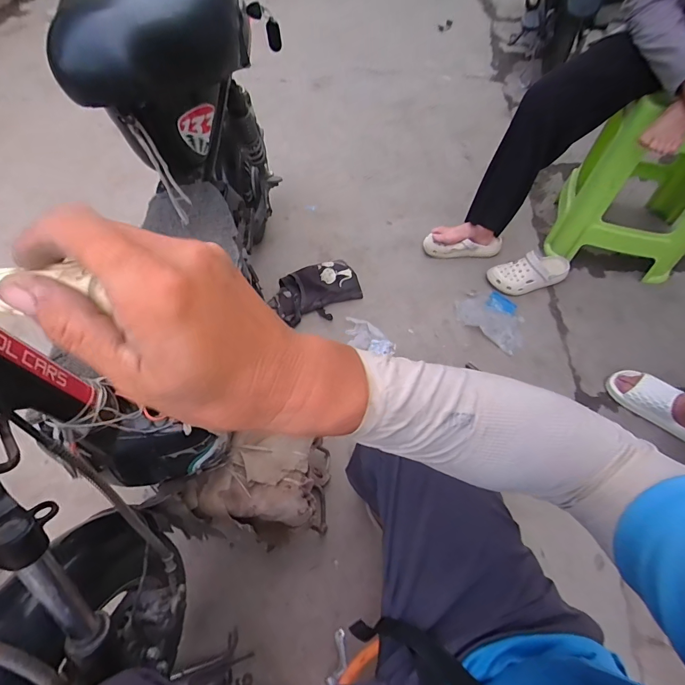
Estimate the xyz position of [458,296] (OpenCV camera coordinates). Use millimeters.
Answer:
(371, -146, 1196)

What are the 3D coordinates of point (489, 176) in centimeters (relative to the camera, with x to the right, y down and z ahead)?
(41.0, -46.3, 103.8)

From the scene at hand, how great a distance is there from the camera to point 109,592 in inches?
19.03

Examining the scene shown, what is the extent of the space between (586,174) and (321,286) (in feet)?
2.682

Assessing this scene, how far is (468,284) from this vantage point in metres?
1.189

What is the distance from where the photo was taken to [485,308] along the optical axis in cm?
115.2

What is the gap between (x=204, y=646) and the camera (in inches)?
28.72

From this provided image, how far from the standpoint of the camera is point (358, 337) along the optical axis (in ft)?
3.687

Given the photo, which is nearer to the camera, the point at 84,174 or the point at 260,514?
the point at 260,514

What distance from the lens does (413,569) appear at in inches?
18.05

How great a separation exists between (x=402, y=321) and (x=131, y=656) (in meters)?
0.917

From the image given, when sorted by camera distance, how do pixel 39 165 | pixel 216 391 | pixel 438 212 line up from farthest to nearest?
1. pixel 39 165
2. pixel 438 212
3. pixel 216 391

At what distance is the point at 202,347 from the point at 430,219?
1.189m

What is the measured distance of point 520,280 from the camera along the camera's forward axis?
1.131m

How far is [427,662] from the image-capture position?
414 millimetres

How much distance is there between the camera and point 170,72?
1.979 ft

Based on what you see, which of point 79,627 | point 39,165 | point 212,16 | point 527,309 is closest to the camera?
point 79,627

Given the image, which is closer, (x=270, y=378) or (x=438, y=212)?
(x=270, y=378)

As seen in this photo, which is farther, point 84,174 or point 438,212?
point 84,174

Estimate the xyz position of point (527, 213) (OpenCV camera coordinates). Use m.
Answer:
(0.633, -0.443, 1.279)

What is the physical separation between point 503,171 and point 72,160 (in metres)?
1.853

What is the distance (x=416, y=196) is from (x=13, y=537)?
129.2 centimetres

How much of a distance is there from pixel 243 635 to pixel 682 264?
5.257 ft
